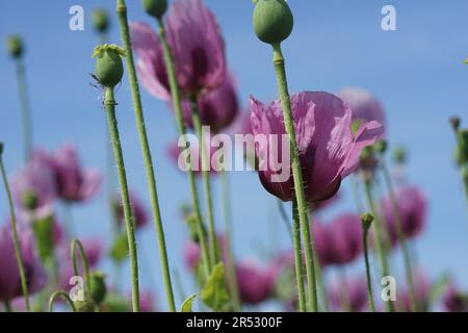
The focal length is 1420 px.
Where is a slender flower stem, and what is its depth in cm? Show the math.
Pixel: (296, 175)
Endpoints: (278, 44), (315, 310)
Size in the image = sqrt((315 - 278)^2 + (310 - 44)^2) = 269 px
Real size ≈ 16.6 cm
Distance from the camera = focal length * real size / size in the image = 1420 * 16.6 / 269 = 87.6 cm
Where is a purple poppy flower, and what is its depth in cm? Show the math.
Pixel: (312, 144)
Endpoints: (256, 150), (382, 134)
Size in the image = sqrt((382 - 256)^2 + (150 - 134)^2) = 127 px
Real size ≈ 8.5 cm
Distance from the camera = focal length * real size / size in the image = 1420 * 8.5 / 127 = 95.0 cm
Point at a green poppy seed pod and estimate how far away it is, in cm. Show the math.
Pixel: (109, 65)
Endpoints: (107, 44), (110, 87)
Size in the image = sqrt((110 - 107)^2 + (87 - 44)^2) = 43 px
Real size ≈ 2.9 cm
Distance from the camera = focal length * real size / size in the image = 1420 * 2.9 / 43 = 95.8 cm
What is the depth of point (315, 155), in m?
0.95
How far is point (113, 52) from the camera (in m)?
0.95
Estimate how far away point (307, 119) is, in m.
0.95
